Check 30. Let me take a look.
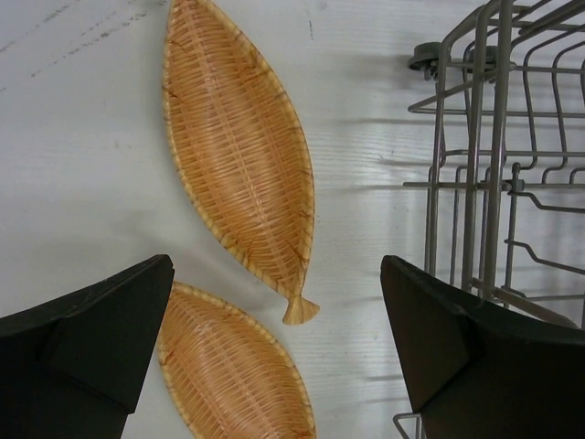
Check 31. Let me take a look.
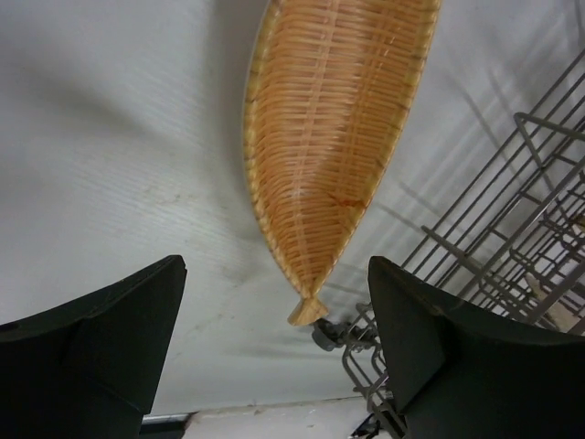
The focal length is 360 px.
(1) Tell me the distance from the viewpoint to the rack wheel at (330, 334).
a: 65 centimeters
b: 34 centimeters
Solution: b
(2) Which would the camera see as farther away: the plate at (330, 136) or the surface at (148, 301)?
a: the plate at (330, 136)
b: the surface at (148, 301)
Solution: a
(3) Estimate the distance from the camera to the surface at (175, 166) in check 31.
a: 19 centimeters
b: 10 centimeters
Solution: a
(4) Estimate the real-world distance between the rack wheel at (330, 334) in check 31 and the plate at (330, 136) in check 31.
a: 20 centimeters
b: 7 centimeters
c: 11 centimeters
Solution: a
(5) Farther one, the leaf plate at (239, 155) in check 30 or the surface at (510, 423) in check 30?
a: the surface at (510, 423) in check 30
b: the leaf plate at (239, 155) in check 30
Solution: b
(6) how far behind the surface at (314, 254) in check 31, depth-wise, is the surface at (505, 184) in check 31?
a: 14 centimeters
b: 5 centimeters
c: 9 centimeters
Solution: a
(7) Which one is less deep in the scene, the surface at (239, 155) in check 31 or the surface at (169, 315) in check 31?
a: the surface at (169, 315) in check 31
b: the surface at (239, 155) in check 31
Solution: a
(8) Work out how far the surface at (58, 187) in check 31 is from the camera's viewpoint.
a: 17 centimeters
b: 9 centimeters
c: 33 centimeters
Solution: a
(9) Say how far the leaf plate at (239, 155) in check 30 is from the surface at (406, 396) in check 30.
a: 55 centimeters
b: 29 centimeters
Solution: b
